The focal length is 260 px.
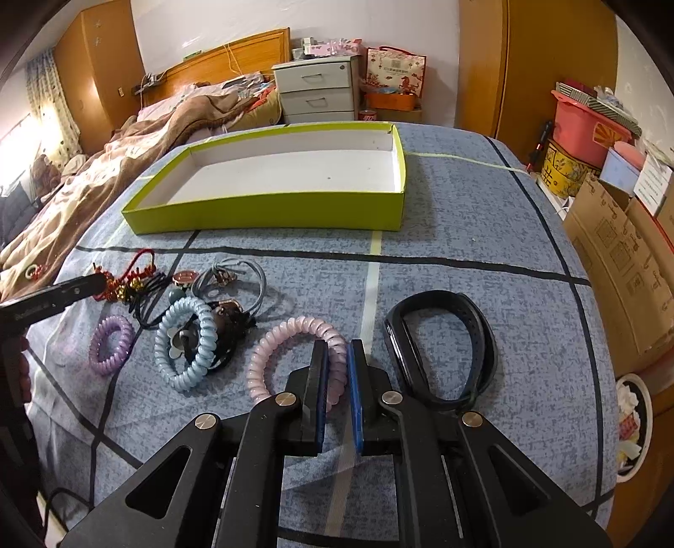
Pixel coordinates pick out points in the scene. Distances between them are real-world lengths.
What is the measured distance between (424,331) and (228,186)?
0.774ft

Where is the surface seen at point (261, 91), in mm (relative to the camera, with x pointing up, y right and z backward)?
(1061, -406, -1106)

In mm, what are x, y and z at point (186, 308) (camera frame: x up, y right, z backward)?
(-15, -86, -133)

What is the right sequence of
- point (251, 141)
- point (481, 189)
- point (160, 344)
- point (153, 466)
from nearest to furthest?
point (153, 466) < point (160, 344) < point (481, 189) < point (251, 141)

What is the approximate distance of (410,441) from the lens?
58mm

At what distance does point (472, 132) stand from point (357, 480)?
42.4cm

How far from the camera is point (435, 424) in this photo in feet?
0.218

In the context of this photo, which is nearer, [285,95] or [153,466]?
[153,466]

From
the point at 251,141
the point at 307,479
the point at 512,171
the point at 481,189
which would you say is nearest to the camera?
the point at 307,479

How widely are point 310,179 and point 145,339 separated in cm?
19.6

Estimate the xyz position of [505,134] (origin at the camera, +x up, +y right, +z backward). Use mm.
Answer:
(568, 650, -707)

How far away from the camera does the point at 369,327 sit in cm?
13.6

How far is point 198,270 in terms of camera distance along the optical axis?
0.173 metres

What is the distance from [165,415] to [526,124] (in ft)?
3.850

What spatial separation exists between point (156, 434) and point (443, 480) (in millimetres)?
143

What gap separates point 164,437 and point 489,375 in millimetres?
169

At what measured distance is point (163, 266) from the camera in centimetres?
18.3

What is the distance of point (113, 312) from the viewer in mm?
158

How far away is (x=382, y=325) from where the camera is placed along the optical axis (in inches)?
5.36

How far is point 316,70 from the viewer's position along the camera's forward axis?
3.058 ft

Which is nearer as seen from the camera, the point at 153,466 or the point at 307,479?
the point at 153,466

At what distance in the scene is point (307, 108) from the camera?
111.7cm

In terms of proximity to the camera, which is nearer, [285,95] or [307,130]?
[307,130]
